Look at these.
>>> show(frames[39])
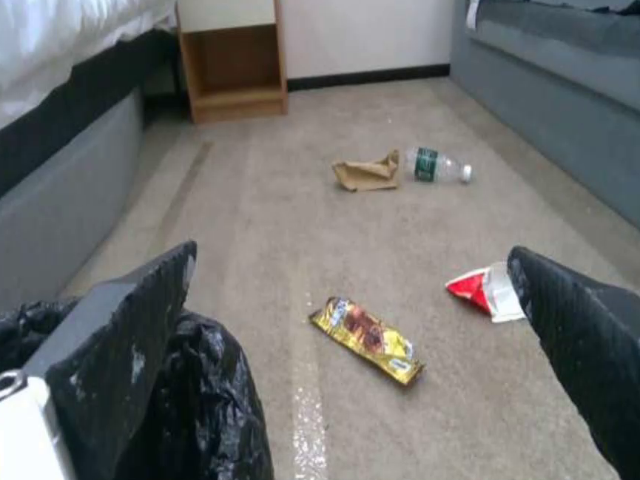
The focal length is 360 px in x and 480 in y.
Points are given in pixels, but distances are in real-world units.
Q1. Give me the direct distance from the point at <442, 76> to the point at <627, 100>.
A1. 113.4 cm

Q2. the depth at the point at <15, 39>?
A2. 59.6 cm

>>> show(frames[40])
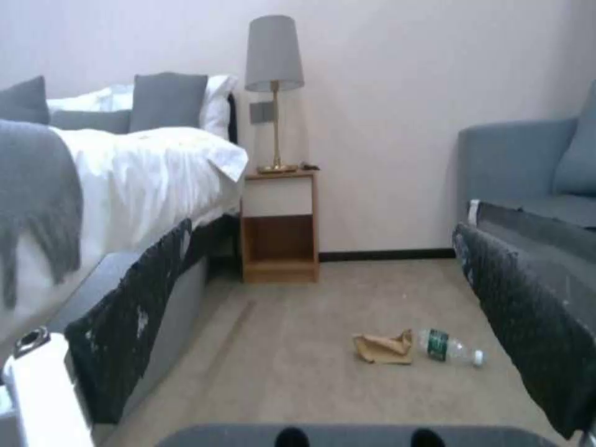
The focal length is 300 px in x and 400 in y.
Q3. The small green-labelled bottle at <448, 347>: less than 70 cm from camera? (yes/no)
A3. no

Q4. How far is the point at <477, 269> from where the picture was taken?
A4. 11.0 cm

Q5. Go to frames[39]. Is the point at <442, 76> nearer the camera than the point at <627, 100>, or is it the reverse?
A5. the point at <627, 100>

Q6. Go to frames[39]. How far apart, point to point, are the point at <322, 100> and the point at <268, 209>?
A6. 81.5 cm

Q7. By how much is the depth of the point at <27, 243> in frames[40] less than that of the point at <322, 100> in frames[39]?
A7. 116.6 cm

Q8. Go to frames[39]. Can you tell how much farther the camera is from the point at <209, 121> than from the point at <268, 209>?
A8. 56.0 cm

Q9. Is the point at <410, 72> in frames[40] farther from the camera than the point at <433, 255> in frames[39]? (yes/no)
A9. yes

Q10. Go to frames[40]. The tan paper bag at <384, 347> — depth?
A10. 92.6 cm

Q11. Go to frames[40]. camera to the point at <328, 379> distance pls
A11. 86.9 cm

